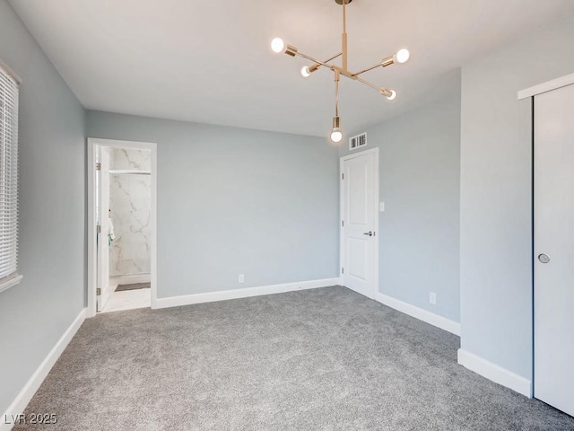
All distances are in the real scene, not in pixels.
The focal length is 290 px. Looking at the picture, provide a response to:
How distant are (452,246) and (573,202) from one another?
4.40 ft

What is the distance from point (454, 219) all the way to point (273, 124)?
2.55 m

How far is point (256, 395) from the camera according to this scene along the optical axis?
6.57 feet

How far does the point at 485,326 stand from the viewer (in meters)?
2.23

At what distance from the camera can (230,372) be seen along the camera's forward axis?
7.52 ft

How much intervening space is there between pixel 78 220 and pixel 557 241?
4203 millimetres

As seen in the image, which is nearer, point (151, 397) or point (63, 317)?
point (151, 397)

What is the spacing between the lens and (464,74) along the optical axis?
7.70 ft

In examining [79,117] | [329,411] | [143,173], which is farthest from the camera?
[143,173]

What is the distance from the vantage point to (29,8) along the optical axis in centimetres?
173

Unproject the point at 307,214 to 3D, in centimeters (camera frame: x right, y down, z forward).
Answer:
(32, -2, 468)

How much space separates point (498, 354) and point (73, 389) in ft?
10.1

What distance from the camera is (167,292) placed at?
384 centimetres

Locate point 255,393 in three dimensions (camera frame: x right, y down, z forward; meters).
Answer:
(-0.22, 1.24, 2.02)

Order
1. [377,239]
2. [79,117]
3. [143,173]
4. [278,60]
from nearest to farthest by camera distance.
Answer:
[278,60]
[79,117]
[377,239]
[143,173]

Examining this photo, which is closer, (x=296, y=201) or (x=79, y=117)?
(x=79, y=117)

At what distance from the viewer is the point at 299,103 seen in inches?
128

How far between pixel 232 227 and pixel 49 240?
7.12 feet

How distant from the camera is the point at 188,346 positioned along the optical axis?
2.73 m

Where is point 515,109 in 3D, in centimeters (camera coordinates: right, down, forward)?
(159, -74, 203)

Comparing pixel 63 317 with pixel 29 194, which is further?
pixel 63 317

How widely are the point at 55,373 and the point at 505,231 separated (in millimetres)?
3546

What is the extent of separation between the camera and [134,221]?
533 cm
